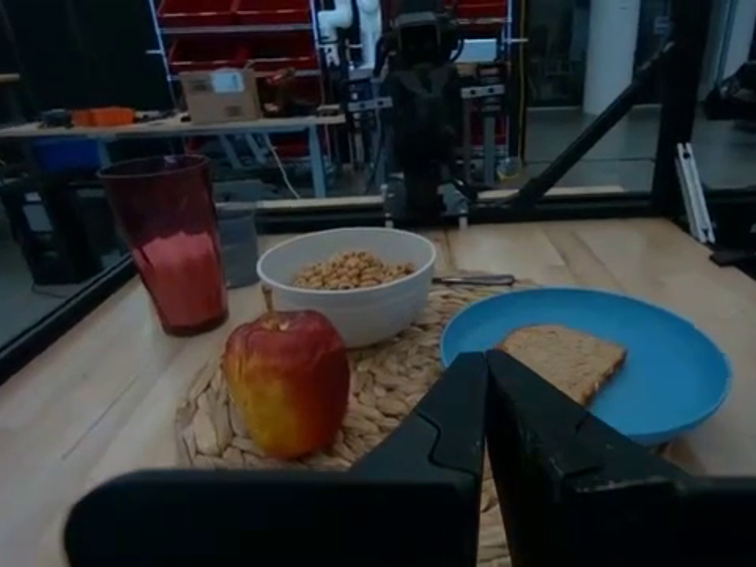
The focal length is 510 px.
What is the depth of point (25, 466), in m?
0.33
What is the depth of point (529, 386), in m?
0.09
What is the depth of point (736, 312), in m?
0.50
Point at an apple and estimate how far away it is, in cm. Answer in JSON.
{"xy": [287, 372], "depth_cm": 28.4}
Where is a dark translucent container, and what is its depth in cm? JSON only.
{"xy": [156, 186], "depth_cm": 43.5}
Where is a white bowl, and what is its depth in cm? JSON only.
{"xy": [370, 312], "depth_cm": 37.8}
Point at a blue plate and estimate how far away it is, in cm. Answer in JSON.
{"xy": [668, 391], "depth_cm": 35.8}
